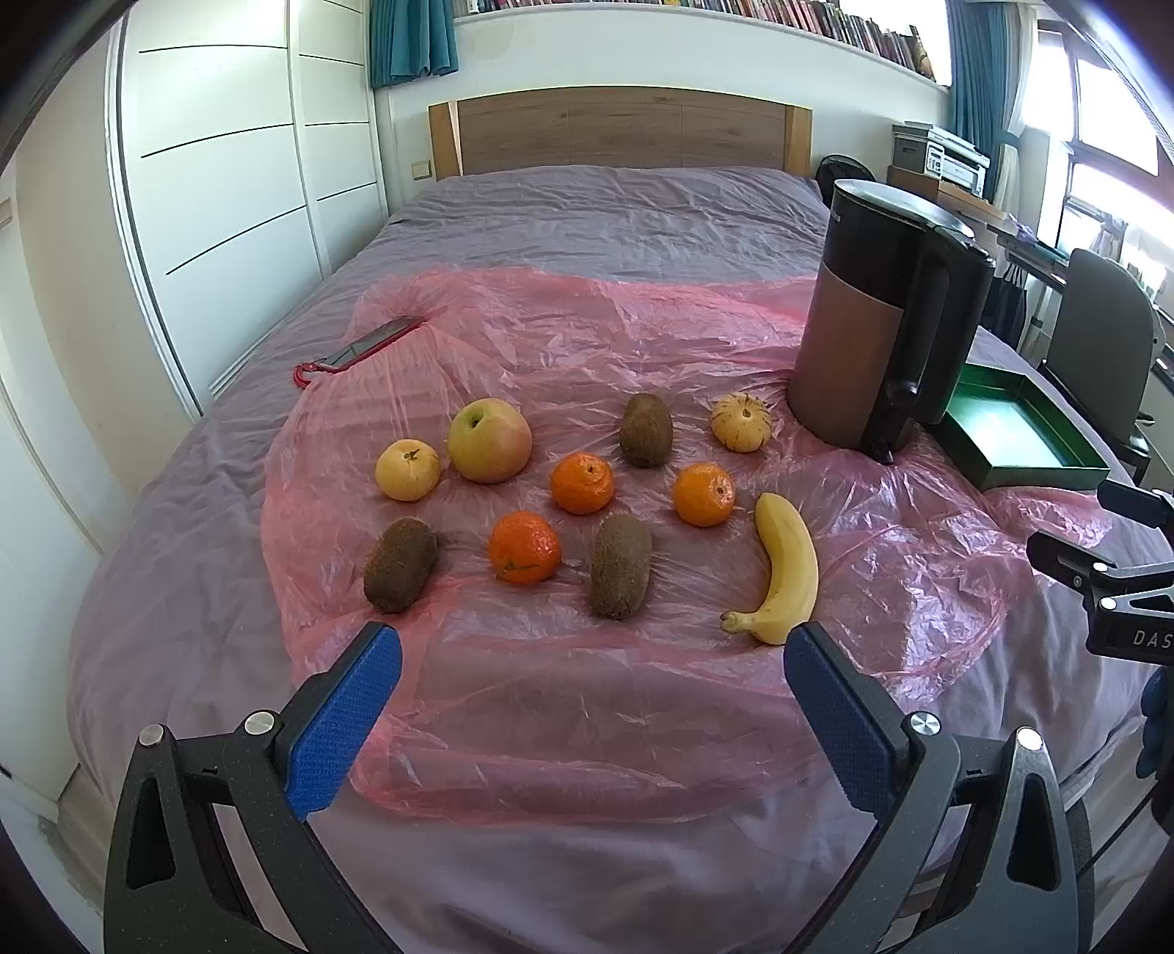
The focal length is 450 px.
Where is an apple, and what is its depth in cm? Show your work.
Location: (490, 441)
Opposite edges: (446, 441), (532, 441)
Apparent size = 532 − 446 = 86 px
Physical size ≈ 6.8 cm
Distance from the camera = focal length × physical size ÷ apparent size = 450 × 6.8 ÷ 86 = 35.6 cm
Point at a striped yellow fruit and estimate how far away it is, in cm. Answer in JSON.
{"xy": [742, 423], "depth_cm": 35.6}
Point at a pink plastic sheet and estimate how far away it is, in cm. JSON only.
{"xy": [588, 353], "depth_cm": 44.4}
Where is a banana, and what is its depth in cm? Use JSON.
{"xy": [786, 569], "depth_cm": 26.4}
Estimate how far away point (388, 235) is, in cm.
103.6
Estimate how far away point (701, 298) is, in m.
0.54
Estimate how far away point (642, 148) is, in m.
1.38
